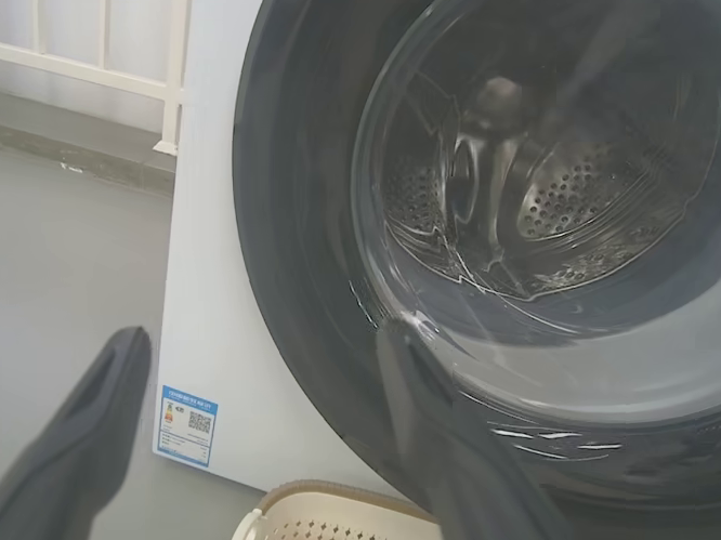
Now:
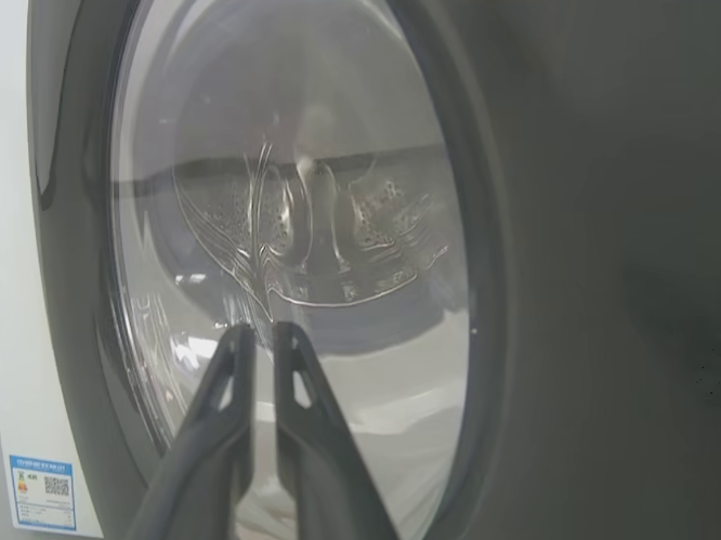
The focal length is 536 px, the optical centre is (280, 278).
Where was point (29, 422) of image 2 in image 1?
[187, 358]
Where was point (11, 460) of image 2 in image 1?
[164, 390]
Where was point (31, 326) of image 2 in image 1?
[209, 268]
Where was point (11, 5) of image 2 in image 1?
out of view
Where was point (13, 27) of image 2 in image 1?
out of view
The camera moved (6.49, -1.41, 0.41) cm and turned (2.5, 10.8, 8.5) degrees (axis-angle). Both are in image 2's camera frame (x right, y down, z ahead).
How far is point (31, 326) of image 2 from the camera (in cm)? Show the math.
Same point in image 1: (209, 268)
Lens distortion: small
With the camera's turn undone = (209, 268) rotated by (-2.5, -10.8, -8.5) degrees = (104, 310)
Parallax in x = 104 - 31 = 73 px
Pixels from centre = 104 - 280 = -176 px
Depth = (focal length · move right - pixels from centre · move ahead) / parallax = (536 · 6.49 - (-176) · 0.41) / 73 = (3478.64 - (-72.16)) / 73 = 3550.8 / 73 = 48.6 cm
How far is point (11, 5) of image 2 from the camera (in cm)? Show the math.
Same point in image 1: out of view, so can't triangulate
Estimated depth ≈ 37.6 cm
